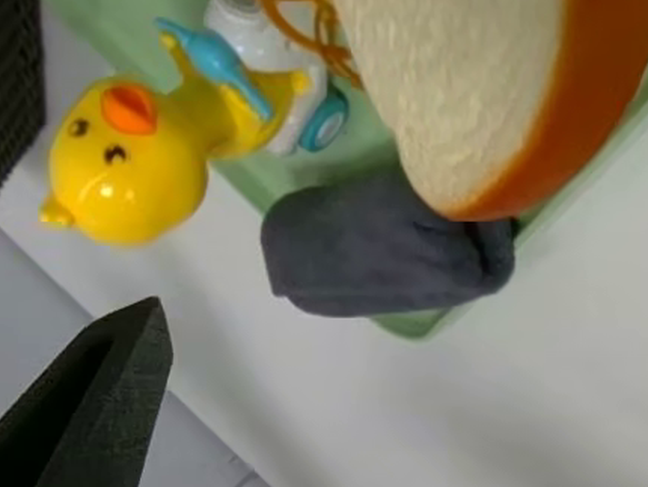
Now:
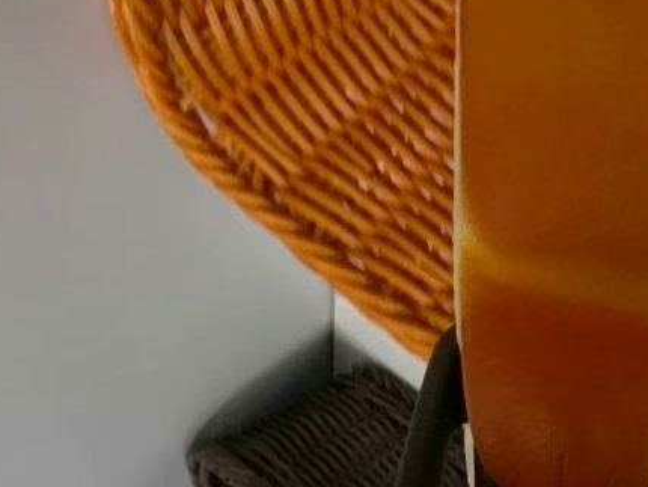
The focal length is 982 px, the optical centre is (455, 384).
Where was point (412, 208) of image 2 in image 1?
out of view
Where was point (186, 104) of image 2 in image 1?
out of view
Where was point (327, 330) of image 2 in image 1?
out of view
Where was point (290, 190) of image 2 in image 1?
out of view
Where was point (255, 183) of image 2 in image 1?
out of view
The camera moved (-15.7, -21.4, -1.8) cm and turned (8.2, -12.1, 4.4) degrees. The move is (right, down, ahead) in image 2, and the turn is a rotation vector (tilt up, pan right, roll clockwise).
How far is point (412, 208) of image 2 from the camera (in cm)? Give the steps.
Same point in image 1: out of view, so can't triangulate
Depth by eye ≈ 27.3 cm
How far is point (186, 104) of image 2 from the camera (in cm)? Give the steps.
Same point in image 1: out of view, so can't triangulate
Depth by eye ≈ 27.2 cm
